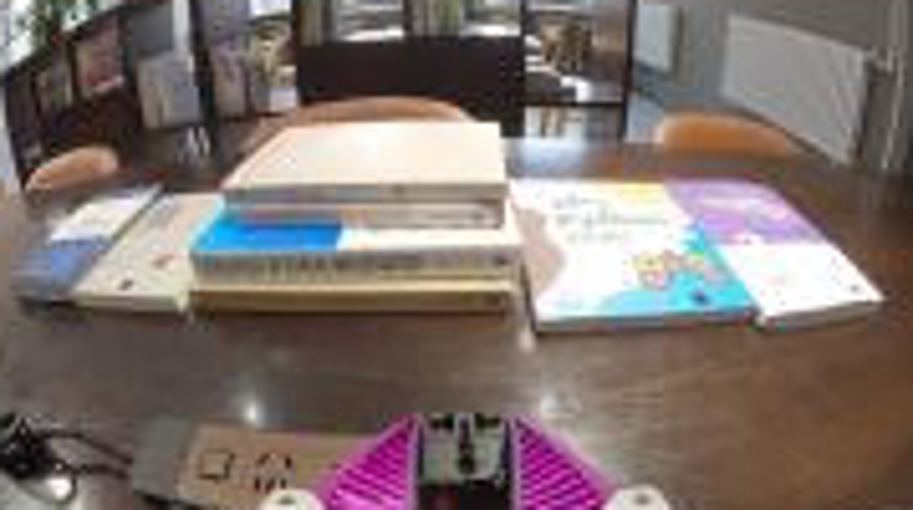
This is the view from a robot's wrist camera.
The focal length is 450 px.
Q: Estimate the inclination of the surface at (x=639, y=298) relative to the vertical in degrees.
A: 89
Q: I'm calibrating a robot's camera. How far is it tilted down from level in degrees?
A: 32
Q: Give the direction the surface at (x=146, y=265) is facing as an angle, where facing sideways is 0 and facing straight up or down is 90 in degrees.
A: 89
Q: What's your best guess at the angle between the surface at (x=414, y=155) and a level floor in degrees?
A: 2
